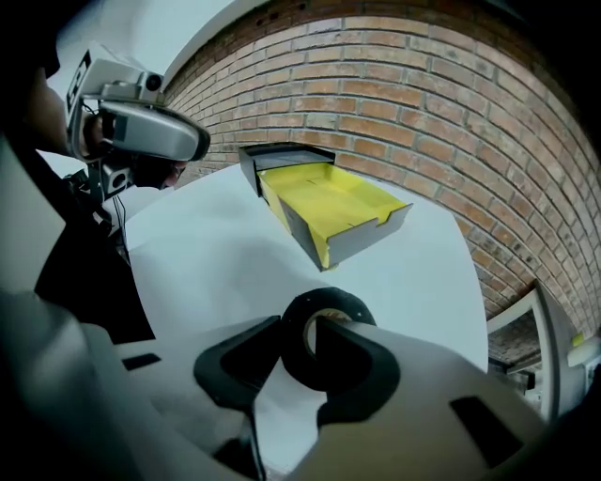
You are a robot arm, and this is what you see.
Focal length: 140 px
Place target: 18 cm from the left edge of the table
Operator: What's the depth to the point at (190,302)?
Robot: 0.136 meters
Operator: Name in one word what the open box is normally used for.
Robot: Storage
Operator: camera distance: the black tape roll at pixel (331,302) less than the point at (192,169)? True or false?
Robot: true
Operator: Seen from the camera, which is farther off, the point at (350,144) or the point at (190,169)?
Robot: the point at (190,169)
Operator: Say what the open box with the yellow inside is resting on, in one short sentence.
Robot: The open box is resting on a white table.
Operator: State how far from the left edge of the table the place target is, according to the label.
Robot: The place target is 18 cm from the left edge of the table.
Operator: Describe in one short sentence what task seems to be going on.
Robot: A gripper seems to be picking up a black roll, perhaps to put it in the open box.
